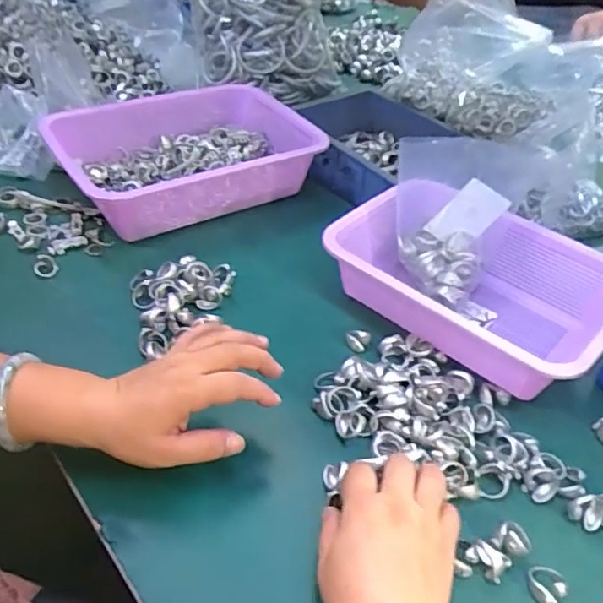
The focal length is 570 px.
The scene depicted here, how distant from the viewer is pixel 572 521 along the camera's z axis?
0.424m

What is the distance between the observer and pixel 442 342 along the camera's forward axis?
1.761ft

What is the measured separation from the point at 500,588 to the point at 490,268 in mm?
322

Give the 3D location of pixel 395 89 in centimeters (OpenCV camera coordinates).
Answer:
(14.2, -32.1, 86.0)

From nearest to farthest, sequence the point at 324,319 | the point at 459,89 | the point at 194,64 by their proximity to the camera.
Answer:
1. the point at 324,319
2. the point at 459,89
3. the point at 194,64

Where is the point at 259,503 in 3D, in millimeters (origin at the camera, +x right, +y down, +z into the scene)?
(-32, 152, 429)

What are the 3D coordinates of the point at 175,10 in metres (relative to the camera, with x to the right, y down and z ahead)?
(-0.225, -0.519, 1.016)

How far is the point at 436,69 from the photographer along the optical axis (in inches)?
33.98

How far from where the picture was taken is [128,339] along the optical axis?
0.533 meters

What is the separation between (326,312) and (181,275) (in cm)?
15.1

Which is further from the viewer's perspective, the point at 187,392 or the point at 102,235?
the point at 102,235

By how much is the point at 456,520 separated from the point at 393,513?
5.0 centimetres

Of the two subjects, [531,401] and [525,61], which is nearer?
[531,401]

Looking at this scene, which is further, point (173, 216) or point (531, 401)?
point (173, 216)

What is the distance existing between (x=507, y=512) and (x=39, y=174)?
0.649m

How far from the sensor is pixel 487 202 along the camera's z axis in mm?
563

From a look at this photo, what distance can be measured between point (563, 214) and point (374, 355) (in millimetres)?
347

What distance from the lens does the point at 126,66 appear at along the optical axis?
90.8cm

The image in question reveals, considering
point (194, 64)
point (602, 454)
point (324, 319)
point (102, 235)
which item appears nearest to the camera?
point (602, 454)

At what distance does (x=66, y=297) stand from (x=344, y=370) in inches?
11.38

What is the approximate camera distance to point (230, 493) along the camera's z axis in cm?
43.2

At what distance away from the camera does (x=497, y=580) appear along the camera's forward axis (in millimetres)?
386

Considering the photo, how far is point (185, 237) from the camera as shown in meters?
0.654
